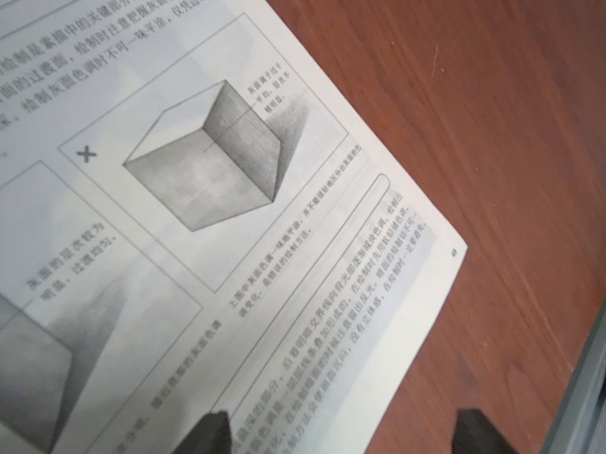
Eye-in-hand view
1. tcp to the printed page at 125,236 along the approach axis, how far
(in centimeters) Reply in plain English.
Along the gripper's pointing direction, the printed page at 125,236 lies ahead of the fingertips by 3.1 centimeters.
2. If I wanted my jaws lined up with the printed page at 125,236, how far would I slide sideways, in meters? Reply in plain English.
For the fingers to line up with the printed page at 125,236, the hand should shift 0.063 meters to the left.
